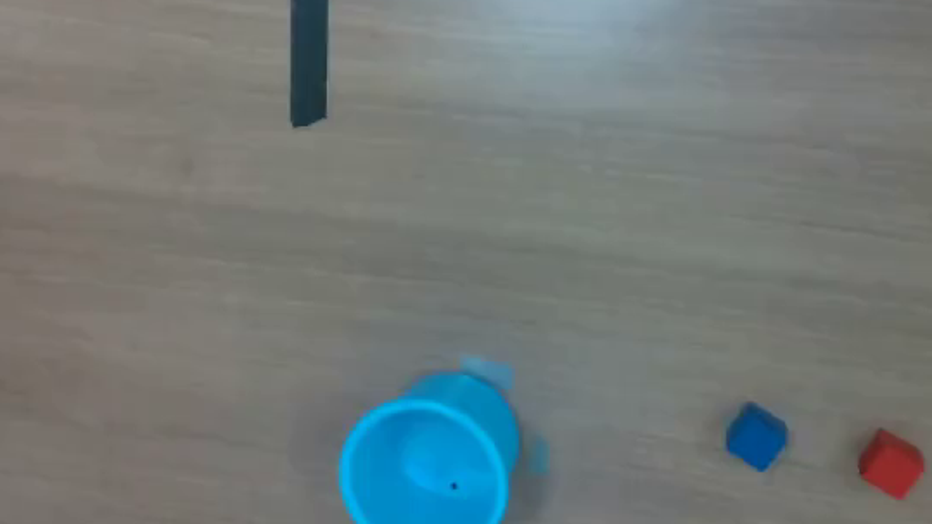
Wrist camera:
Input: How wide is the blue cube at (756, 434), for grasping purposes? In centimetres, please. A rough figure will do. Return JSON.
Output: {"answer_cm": 3}
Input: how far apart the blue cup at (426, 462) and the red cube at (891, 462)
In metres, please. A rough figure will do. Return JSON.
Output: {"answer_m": 0.28}
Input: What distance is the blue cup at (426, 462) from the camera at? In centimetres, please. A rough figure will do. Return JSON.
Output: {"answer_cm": 67}
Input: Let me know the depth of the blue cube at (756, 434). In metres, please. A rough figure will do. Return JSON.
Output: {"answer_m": 0.61}
